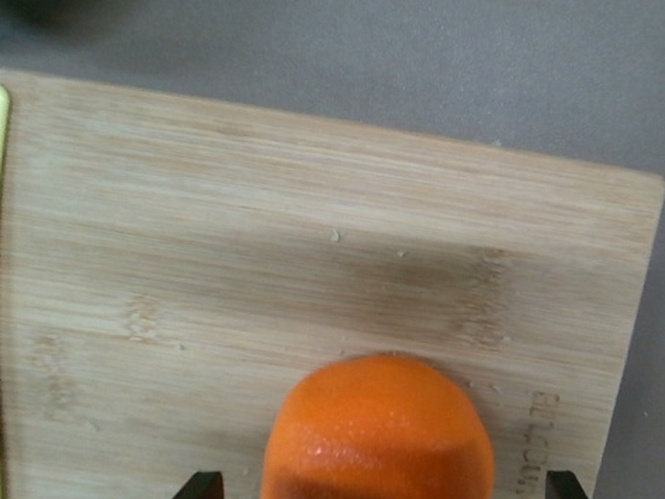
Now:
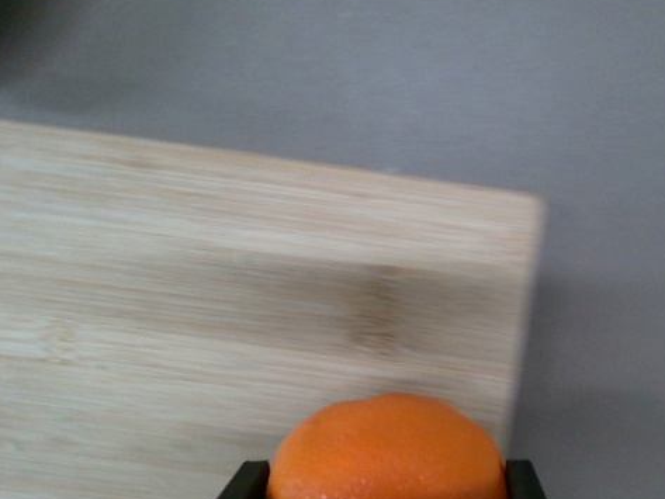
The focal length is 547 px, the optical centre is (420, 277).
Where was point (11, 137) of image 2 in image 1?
[96, 99]
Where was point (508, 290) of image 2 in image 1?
[621, 278]
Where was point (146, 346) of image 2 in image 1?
[232, 327]
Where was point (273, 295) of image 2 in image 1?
[369, 277]
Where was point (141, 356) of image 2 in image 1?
[226, 337]
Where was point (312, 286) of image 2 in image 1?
[412, 267]
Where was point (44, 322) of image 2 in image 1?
[125, 298]
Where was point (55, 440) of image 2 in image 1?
[134, 422]
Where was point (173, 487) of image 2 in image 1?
[255, 474]
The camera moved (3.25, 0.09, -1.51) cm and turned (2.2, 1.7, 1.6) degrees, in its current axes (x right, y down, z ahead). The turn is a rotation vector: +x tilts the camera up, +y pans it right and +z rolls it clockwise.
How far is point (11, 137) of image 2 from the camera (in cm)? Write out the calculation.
Same point in image 1: (96, 99)
Lens distortion: small
With the camera's turn undone = (96, 99) rotated by (-2.2, -1.7, -1.6) degrees = (73, 128)
Disparity in x = 73 − 11 = 62 px
Pixels from centre = 73 − 420 = -347 px
Depth = (focal length × move right − pixels from centre × move ahead) ÷ disparity = (547 × 3.25 − (-347) × (-1.51)) ÷ 62 = (1777.75 − 523.97) ÷ 62 = 1253.78 ÷ 62 = 20.2 cm
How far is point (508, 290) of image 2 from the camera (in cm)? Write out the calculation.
Same point in image 1: (621, 278)
Lens distortion: small
With the camera's turn undone = (621, 278) rotated by (-2.2, -1.7, -1.6) degrees = (603, 294)
Disparity in x = 603 − 508 = 95 px
Pixels from centre = 603 − 420 = 183 px
Depth = (focal length × move right − pixels from centre × move ahead) ÷ disparity = (547 × 3.25 − 183 × (-1.51)) ÷ 95 = (1777.75 − (-276.33)) ÷ 95 = 2054.08 ÷ 95 = 21.6 cm
